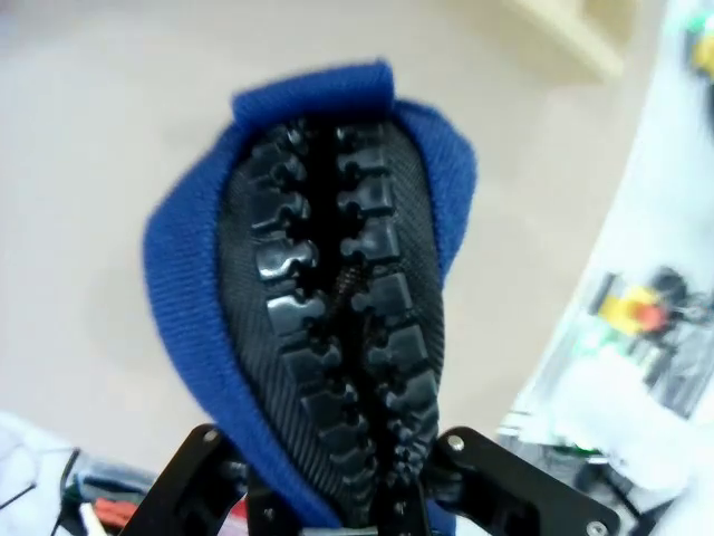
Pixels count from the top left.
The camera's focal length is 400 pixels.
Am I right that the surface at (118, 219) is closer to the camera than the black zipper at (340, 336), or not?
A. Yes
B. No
B.

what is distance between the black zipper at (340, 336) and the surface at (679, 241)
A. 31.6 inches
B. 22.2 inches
A.

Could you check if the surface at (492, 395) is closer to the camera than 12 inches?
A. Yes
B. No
B.

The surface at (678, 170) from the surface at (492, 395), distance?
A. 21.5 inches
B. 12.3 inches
A.

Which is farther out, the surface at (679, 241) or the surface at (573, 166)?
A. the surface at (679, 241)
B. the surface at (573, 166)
A.

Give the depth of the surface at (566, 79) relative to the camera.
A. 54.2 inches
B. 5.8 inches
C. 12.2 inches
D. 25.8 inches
C.

